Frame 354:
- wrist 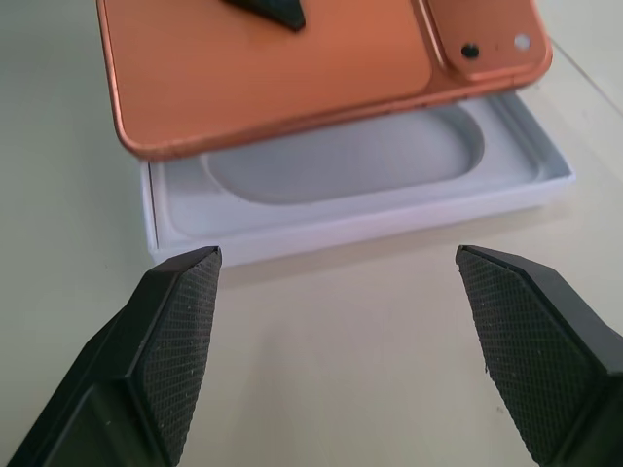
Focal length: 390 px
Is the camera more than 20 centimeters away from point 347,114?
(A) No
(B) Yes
A
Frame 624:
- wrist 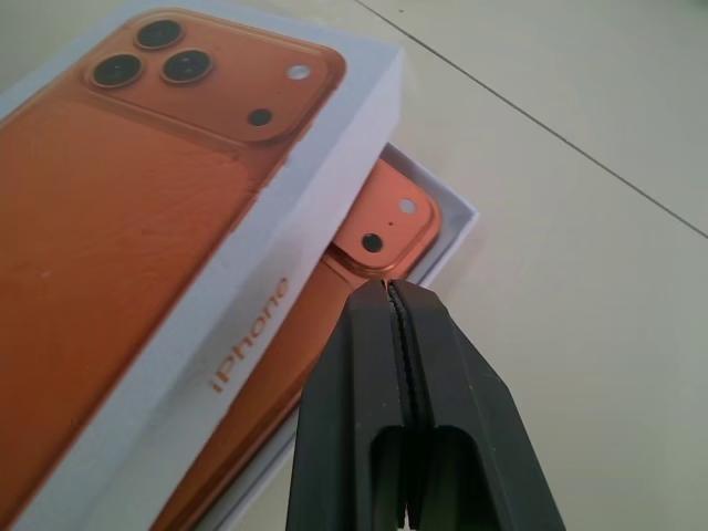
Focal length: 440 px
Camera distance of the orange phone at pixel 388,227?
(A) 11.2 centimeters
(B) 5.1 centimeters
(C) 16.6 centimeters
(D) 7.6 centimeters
C
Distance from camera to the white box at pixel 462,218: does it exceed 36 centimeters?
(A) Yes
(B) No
B
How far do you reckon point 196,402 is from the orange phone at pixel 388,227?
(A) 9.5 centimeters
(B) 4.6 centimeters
A
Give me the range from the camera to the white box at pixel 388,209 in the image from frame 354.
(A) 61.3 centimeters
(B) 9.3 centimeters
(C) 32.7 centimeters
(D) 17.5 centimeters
D
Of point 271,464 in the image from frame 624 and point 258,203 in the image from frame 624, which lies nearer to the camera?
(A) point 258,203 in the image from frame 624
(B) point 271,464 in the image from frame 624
A
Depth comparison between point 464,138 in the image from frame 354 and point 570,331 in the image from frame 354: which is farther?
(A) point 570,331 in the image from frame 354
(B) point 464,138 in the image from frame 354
B
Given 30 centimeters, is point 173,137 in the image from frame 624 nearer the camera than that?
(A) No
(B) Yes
B
